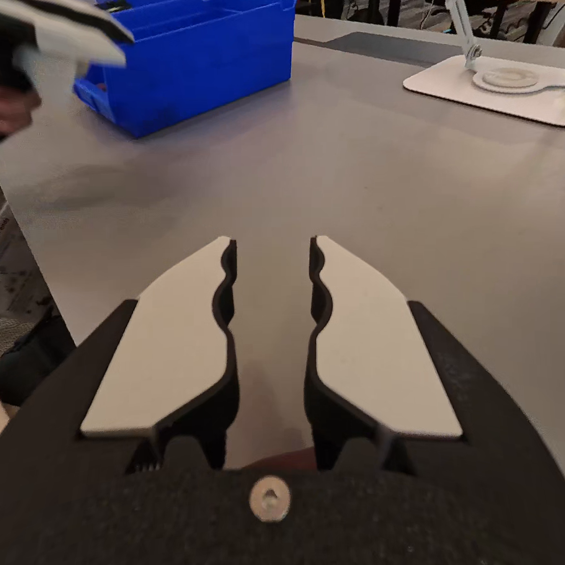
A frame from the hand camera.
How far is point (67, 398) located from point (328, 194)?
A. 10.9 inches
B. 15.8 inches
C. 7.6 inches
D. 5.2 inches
A. 10.9 inches
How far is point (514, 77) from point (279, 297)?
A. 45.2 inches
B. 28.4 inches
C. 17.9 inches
C. 17.9 inches
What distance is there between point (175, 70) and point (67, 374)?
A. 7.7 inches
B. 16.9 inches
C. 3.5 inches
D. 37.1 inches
B. 16.9 inches
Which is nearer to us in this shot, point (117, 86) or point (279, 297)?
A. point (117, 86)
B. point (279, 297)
B. point (279, 297)
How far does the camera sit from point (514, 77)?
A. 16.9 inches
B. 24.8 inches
A. 16.9 inches
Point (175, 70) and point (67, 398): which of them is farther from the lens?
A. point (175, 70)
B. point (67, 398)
A. point (175, 70)
